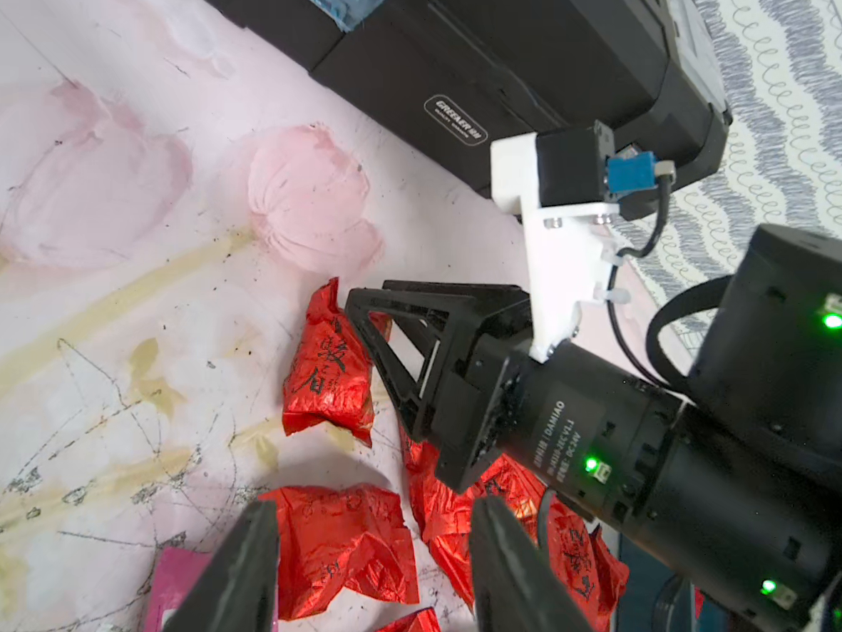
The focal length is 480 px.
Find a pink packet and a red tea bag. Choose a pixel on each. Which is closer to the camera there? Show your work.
Pink packet: pixel (181, 566), depth: about 21.4 cm
Red tea bag: pixel (329, 376), depth: about 26.4 cm
Compare the depths: 21.4 < 26.4
Answer: pink packet
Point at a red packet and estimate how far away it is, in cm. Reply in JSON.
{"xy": [343, 530], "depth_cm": 23.5}
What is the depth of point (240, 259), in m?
0.28
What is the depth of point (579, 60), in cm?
30.8
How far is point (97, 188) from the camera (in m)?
0.25
